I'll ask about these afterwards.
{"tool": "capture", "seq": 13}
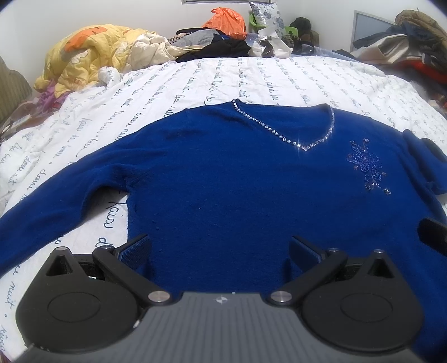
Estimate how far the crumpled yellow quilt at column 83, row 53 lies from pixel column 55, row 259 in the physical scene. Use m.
Estimated: 0.895 metres.
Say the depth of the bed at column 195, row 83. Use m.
Approximately 0.455 metres.
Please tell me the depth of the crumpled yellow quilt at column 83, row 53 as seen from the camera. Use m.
Roughly 0.569 metres from the viewpoint.
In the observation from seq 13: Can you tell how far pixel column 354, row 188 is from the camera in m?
I'd estimate 0.202 metres.
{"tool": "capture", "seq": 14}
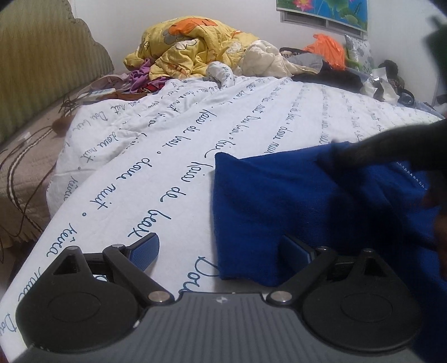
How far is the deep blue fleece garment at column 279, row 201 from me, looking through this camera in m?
The camera is 0.170 metres from the deep blue fleece garment at column 279, row 201.
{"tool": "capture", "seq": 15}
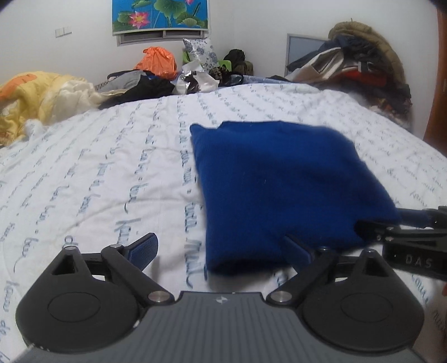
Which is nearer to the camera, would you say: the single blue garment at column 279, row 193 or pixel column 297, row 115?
The single blue garment at column 279, row 193, I think.
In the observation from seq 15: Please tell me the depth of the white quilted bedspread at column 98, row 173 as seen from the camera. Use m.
Estimated at 0.266 metres.
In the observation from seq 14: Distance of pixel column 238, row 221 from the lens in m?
Depth: 0.161 metres.
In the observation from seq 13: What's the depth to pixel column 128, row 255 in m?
Maybe 0.101 metres.
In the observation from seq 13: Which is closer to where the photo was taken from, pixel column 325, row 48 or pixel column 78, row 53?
Pixel column 78, row 53 is closer.
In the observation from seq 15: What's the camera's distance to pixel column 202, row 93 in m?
The depth is 0.668 metres.
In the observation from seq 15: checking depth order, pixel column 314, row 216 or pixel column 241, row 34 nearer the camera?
The nearer one is pixel column 314, row 216.
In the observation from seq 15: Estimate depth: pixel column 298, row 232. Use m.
Depth: 0.149 metres.
